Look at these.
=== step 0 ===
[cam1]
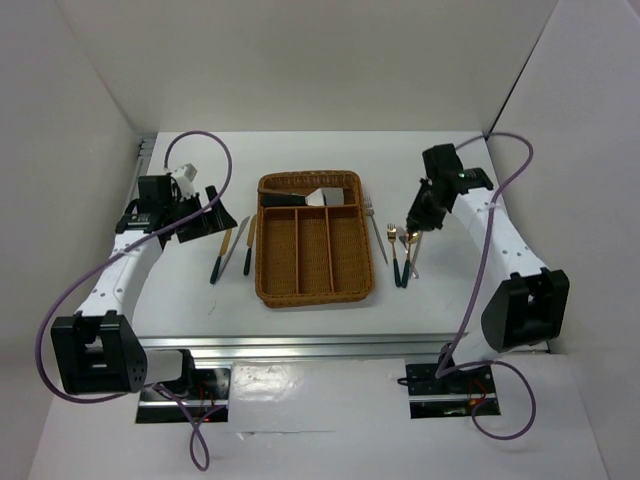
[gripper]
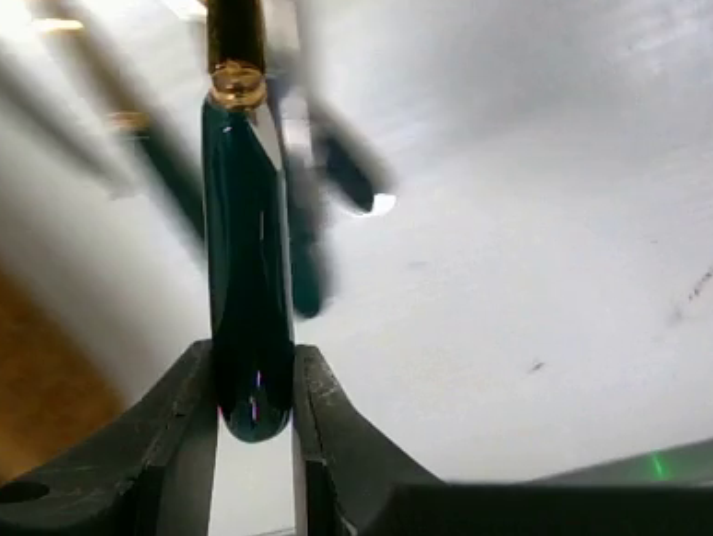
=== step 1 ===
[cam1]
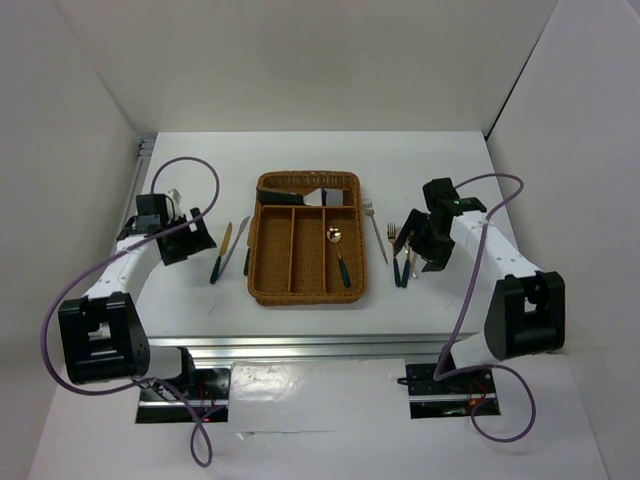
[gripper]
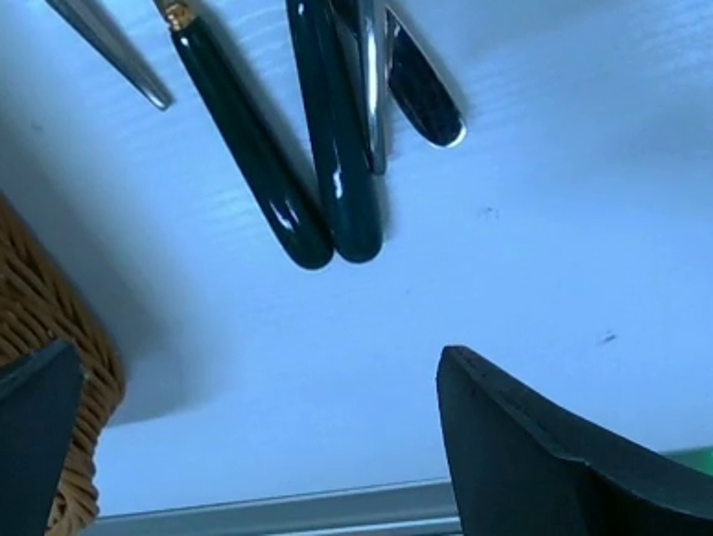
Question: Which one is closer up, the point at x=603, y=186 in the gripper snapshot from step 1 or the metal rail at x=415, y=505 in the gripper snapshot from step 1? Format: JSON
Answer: {"estimate": "point at x=603, y=186 in the gripper snapshot from step 1"}

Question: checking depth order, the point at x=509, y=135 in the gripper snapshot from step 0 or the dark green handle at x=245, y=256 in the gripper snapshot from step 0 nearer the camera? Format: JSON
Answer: {"estimate": "dark green handle at x=245, y=256 in the gripper snapshot from step 0"}

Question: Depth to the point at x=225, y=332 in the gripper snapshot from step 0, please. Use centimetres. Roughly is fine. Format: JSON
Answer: {"estimate_cm": 13}

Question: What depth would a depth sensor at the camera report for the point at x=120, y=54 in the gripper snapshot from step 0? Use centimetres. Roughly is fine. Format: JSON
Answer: {"estimate_cm": 20}

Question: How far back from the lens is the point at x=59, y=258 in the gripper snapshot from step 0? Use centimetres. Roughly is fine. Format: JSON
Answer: {"estimate_cm": 25}

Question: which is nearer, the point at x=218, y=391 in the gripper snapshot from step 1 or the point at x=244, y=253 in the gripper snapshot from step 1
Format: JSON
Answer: {"estimate": "point at x=244, y=253 in the gripper snapshot from step 1"}

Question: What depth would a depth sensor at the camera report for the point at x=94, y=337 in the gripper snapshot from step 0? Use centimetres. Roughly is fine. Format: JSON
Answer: {"estimate_cm": 27}

